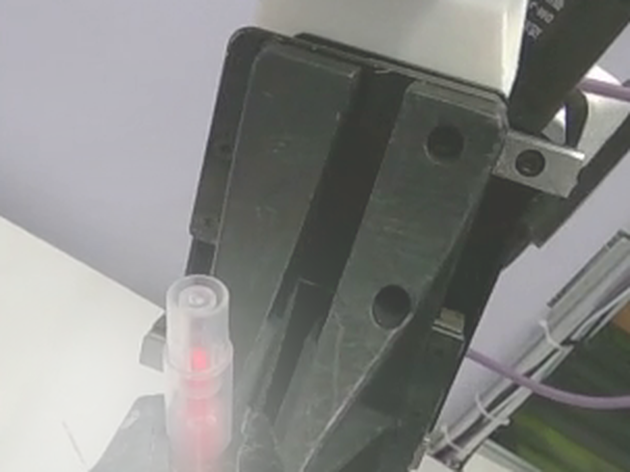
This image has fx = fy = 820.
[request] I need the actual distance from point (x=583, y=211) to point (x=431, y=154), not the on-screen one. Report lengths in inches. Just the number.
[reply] 26.0
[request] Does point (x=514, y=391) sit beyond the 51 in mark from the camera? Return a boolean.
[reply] false
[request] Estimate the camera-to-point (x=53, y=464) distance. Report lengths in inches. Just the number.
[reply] 23.2
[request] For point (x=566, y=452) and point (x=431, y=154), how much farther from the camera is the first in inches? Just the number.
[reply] 110.8
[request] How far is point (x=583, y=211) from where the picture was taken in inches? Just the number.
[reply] 31.0
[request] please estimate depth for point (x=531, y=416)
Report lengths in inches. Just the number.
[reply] 120.2
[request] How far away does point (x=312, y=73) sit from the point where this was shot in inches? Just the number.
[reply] 6.5
